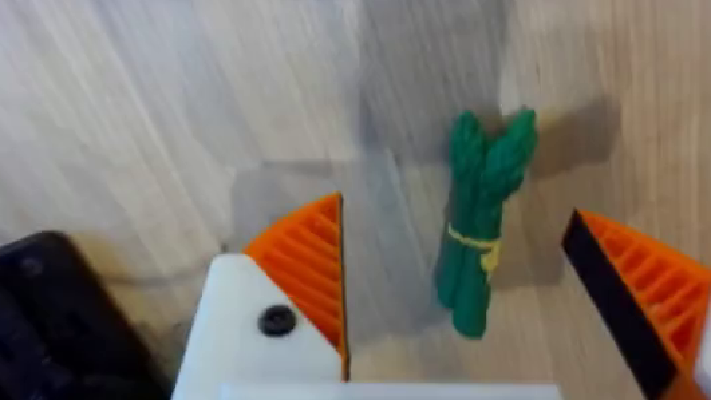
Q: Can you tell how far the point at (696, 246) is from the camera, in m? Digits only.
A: 0.251
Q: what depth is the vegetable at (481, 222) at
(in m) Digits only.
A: 0.209
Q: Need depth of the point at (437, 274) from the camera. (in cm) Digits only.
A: 23.8
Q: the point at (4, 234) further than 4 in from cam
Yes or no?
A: yes
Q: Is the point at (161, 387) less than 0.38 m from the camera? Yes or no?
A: yes
